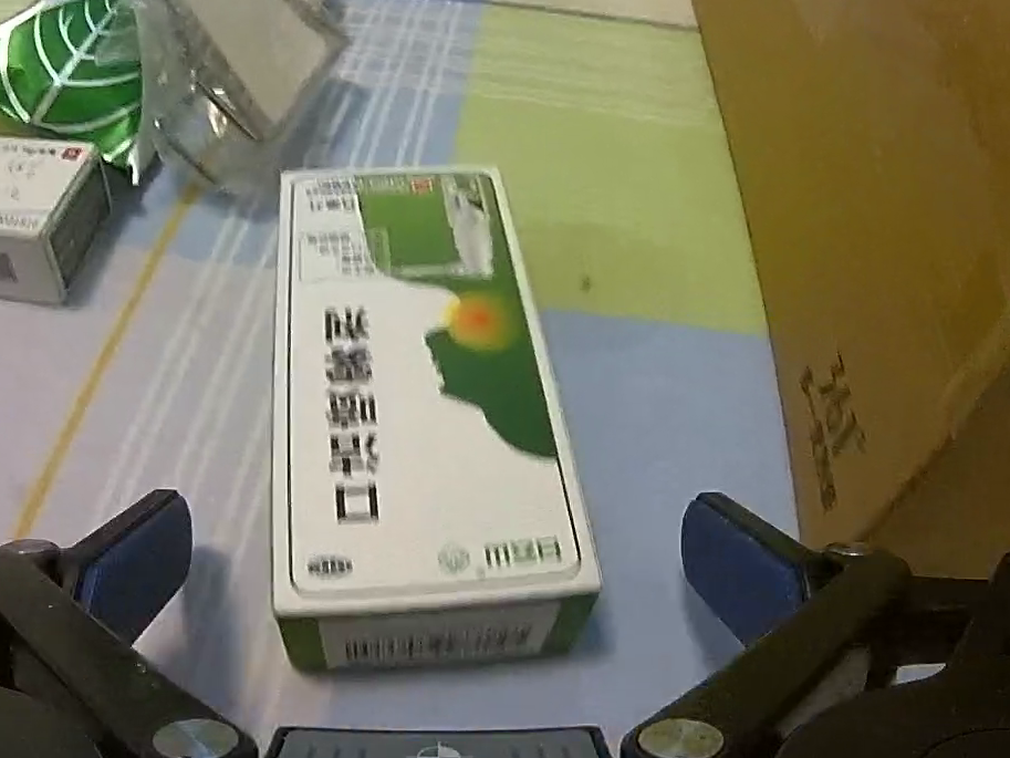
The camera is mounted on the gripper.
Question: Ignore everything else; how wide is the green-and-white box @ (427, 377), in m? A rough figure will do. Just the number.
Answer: 0.05

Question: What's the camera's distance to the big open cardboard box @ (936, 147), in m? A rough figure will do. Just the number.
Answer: 0.13

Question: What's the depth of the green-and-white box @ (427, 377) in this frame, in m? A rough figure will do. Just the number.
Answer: 0.16

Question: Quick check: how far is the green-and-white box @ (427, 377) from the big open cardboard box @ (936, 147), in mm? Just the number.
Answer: 105

